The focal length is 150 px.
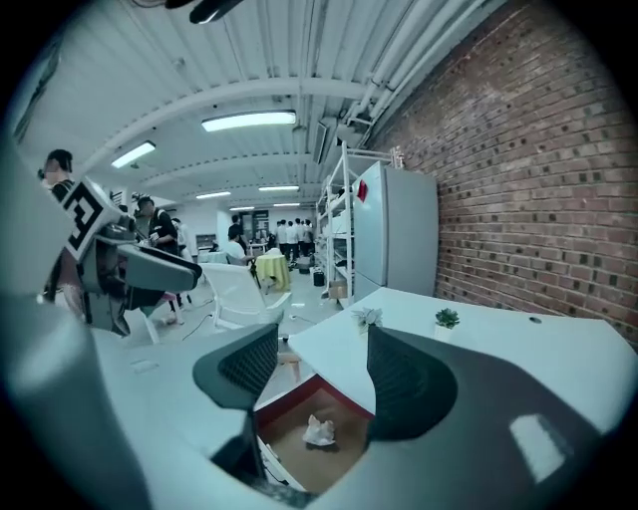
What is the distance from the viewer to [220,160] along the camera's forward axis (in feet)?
8.964

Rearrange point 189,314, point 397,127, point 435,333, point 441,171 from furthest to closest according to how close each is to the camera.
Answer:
point 189,314, point 397,127, point 441,171, point 435,333

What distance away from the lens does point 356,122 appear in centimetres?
163.1

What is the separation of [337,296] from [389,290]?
125.4 centimetres

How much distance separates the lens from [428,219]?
964mm

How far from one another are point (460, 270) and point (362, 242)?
79.1cm

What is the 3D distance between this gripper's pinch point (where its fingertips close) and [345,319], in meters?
0.430

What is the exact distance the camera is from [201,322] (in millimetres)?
1520

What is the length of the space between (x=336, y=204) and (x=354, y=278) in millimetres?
962

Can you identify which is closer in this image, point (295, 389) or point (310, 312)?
point (295, 389)

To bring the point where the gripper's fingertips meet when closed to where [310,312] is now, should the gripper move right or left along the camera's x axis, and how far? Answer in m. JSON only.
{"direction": "left", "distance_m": 0.138}

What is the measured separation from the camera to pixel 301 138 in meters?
2.465

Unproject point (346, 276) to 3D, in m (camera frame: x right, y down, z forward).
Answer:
(0.269, 0.262, 1.573)

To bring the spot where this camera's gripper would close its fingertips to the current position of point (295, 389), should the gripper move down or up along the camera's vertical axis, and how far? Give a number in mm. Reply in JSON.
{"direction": "down", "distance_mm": 359}

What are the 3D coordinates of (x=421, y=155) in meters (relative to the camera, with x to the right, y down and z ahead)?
(0.926, -0.892, 1.097)

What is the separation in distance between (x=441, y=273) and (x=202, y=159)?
455.0 cm

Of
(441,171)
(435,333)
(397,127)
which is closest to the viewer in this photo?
(435,333)

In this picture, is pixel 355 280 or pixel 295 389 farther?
pixel 355 280

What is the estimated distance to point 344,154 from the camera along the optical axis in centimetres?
134.2

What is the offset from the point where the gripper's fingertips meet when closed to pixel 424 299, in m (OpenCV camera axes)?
(0.465, 0.159, 0.469)

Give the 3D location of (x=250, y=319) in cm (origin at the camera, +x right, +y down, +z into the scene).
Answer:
(-47.1, 45.1, 90.0)

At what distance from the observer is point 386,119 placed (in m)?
1.454

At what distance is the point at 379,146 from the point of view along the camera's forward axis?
5.850 ft

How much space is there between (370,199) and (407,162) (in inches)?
32.55

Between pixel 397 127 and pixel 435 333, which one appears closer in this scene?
pixel 435 333

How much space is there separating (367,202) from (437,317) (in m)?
0.915

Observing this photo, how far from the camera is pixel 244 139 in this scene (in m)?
2.259
